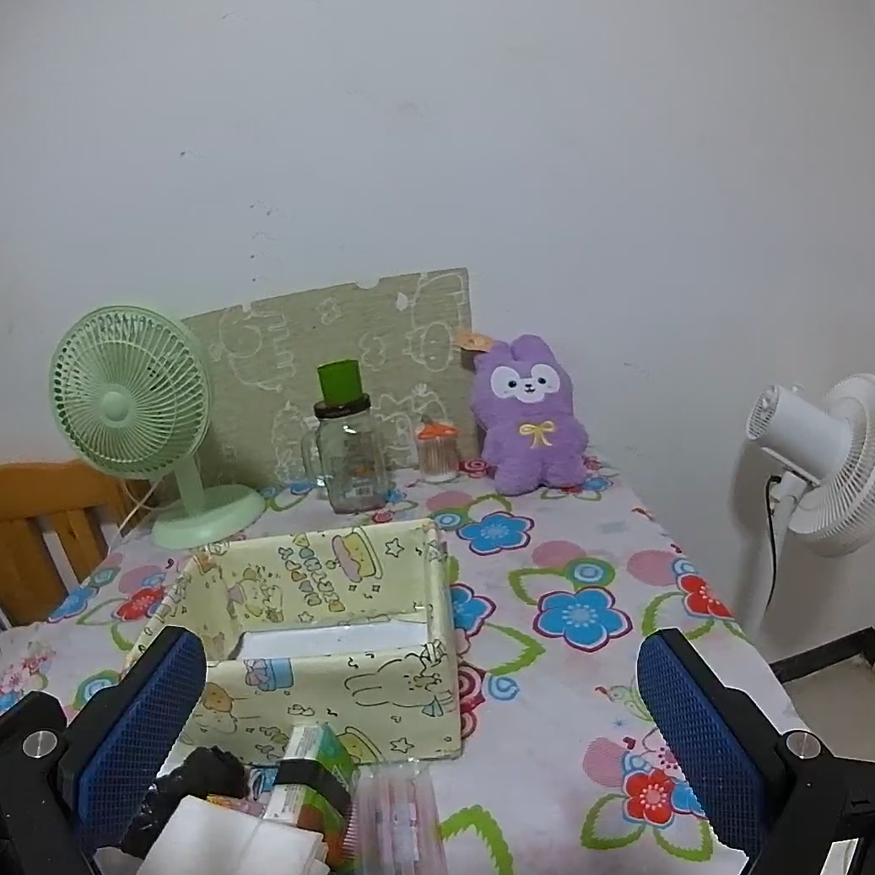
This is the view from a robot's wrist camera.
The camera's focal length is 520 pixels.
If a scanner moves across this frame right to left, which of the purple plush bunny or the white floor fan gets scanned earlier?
the white floor fan
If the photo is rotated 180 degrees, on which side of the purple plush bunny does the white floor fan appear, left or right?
left
